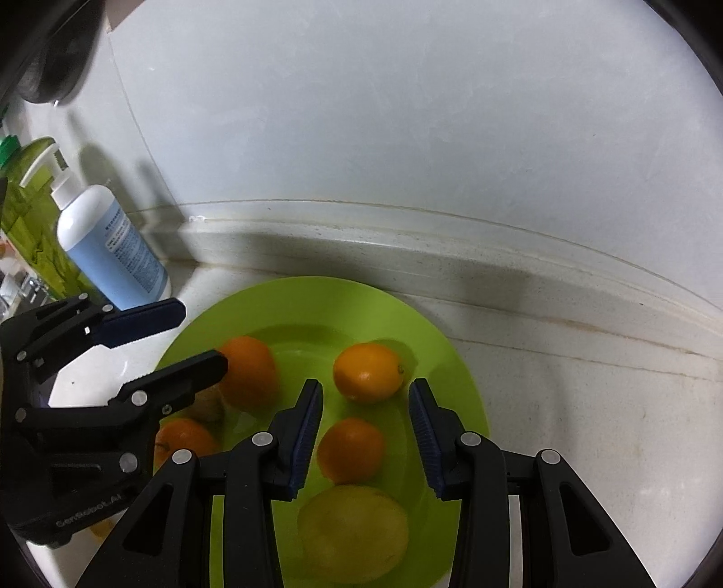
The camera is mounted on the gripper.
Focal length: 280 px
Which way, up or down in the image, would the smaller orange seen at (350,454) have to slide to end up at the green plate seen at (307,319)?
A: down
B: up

B

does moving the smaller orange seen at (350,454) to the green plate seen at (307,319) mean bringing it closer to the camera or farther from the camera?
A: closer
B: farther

B

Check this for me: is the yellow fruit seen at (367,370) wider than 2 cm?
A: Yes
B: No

A

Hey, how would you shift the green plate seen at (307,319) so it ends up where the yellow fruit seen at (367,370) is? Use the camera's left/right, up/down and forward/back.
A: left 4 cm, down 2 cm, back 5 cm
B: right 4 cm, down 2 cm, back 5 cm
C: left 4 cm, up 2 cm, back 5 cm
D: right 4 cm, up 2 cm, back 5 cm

B

